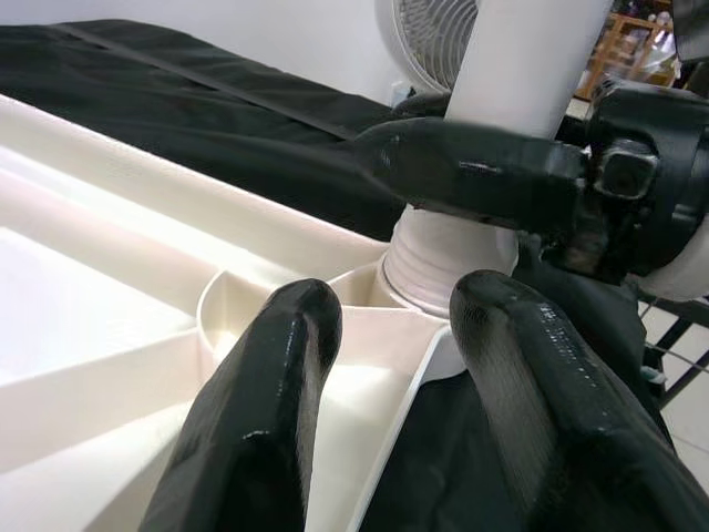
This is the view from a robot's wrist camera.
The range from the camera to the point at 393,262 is 18.8 cm.
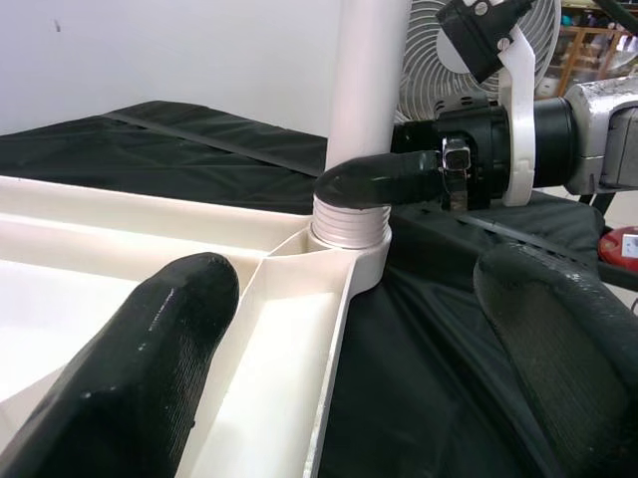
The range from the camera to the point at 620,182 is 20.2 cm.
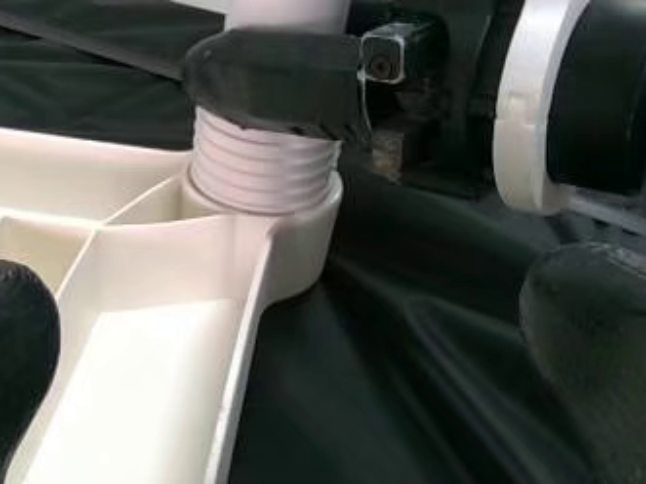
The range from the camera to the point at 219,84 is 23.3 cm.
